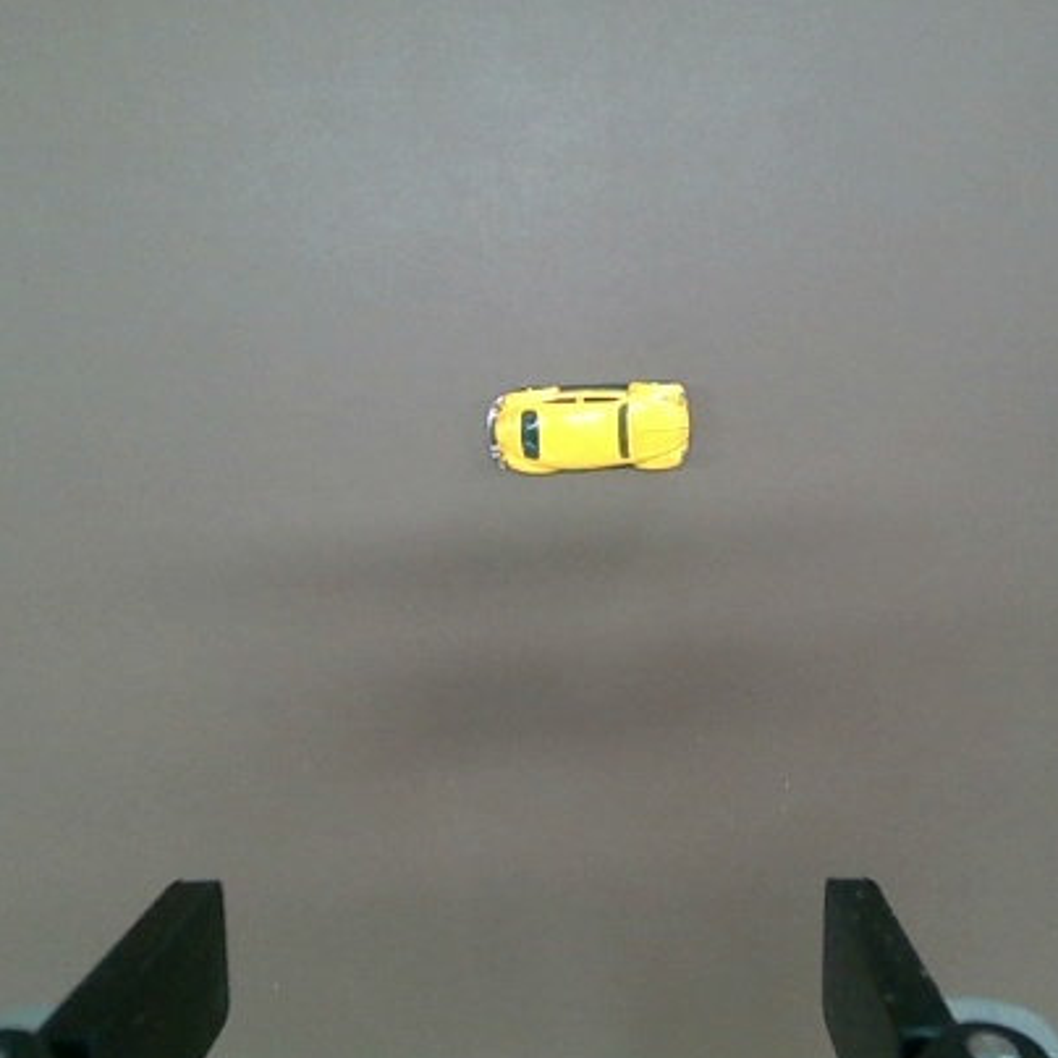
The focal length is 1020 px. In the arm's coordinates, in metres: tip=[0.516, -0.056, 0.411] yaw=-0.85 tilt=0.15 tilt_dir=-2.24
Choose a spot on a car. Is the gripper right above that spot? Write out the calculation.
Car: pixel (598, 422)
Spot straight below the gripper: (551, 462)
Gap right in the picture ≈ 0.026 m
Gap up in the picture ≈ 0.020 m
Picture right, in the arm's axes = (cos(yaw), sin(yaw)) = (cos(-0.85), sin(-0.85)) = (0.660, -0.751)
Picture up, in the arm's axes = (-sin(yaw), cos(yaw)) = (0.751, 0.660)
Move = gap right * picture right + gap up * picture up = 0.026 * (0.660, -0.751) + 0.020 * (0.751, 0.660) = (0.032, -0.006) m
Goal = tip + move = (0.516, -0.056) + (0.032, -0.006) = (0.548, -0.062) m
Distance to move = sqrt(0.032^2 + (-0.006)^2) = 0.033 m
Lined up (within 0.02 m)? 0.033 >= 0.02, so no
